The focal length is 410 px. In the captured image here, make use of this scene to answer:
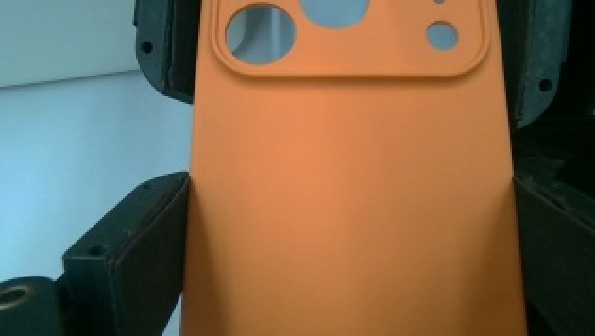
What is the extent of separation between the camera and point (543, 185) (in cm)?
8.0

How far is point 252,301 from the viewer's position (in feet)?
0.266

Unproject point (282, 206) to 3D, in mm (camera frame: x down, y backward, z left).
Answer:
(8, -85, 3)

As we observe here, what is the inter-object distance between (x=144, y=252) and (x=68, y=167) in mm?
189

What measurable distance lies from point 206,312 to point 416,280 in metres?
0.042

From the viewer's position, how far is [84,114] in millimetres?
242

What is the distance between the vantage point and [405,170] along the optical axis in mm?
86

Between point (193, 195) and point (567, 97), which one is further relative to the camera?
point (567, 97)

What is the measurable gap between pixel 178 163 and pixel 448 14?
0.163 metres

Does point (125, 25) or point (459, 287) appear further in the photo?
point (125, 25)

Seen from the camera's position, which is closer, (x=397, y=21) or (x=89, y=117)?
(x=397, y=21)

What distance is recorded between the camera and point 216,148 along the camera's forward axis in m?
0.089

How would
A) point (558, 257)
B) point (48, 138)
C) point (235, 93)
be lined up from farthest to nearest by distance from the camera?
point (48, 138), point (235, 93), point (558, 257)

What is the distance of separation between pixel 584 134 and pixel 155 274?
1.387ft

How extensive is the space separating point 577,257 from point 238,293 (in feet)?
0.197

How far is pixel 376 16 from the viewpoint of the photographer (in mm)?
93

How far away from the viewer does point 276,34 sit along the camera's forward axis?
9.76 inches

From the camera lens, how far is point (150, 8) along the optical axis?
0.104 metres

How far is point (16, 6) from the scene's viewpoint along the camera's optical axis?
19.5 centimetres

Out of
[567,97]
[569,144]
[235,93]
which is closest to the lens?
[235,93]

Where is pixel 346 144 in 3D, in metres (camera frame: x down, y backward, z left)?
(-0.005, -0.088, -0.011)

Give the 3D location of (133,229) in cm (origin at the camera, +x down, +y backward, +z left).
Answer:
(1.0, -6.8, 2.7)
